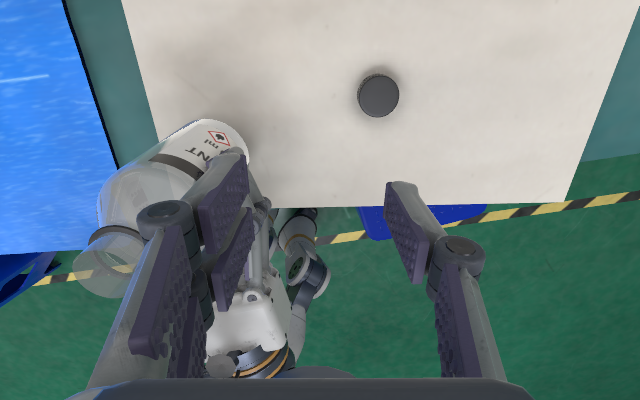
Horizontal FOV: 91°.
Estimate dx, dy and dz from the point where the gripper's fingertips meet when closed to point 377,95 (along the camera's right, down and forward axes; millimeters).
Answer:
(51, -99, 143)

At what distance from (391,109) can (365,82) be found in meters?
0.034

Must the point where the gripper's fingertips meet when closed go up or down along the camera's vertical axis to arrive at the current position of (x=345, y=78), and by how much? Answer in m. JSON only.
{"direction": "up", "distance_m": 0.117}

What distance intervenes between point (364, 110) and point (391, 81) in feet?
0.107

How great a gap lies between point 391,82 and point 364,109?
3.1cm

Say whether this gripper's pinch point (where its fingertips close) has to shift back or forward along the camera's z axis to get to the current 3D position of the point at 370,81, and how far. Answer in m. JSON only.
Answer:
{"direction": "forward", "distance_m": 0.138}

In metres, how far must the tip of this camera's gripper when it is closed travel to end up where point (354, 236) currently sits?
1.156

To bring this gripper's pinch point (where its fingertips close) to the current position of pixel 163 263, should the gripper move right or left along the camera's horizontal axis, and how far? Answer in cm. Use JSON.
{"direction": "left", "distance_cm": 3.4}

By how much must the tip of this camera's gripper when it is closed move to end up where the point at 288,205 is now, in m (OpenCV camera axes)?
(-0.034, -0.001, 0.213)

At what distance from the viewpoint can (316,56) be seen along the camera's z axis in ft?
0.906

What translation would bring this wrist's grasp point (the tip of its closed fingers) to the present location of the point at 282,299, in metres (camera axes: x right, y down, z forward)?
(-0.031, 0.079, 0.141)

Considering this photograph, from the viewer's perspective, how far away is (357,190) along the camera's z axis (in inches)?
13.27

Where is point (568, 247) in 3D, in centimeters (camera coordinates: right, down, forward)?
(101.9, 19.5, 129.4)

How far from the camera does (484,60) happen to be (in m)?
0.277

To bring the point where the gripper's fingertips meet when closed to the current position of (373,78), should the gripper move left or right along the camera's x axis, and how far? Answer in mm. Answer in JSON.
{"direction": "right", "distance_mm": 47}

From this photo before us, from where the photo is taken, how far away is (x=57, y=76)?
283 millimetres

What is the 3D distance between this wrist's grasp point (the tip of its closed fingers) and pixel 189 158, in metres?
0.118

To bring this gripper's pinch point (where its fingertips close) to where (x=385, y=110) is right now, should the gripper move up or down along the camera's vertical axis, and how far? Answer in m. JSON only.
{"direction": "up", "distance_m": 0.087}

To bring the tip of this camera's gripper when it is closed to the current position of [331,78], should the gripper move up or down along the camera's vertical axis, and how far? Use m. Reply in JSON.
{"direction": "up", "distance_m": 0.117}

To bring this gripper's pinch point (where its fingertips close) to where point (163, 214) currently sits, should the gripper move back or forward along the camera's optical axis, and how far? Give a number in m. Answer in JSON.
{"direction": "back", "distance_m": 0.045}
